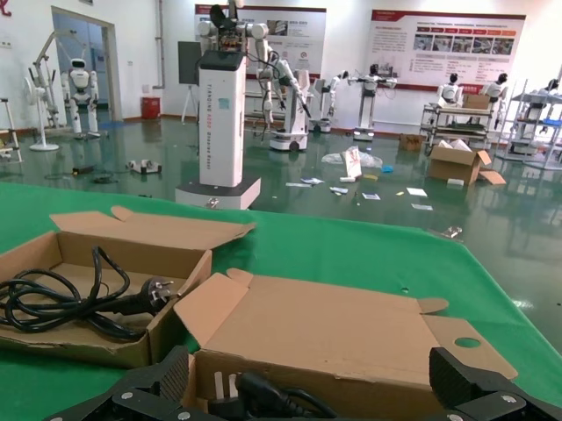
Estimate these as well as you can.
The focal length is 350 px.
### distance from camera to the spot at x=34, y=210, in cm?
71.8

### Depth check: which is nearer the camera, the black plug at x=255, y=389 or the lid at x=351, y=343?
black plug

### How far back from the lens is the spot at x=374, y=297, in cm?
48.2

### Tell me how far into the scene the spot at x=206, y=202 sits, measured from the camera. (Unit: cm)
242.5

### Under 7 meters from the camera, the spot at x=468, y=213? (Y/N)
Y

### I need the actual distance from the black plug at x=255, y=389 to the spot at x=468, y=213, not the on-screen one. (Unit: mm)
3610

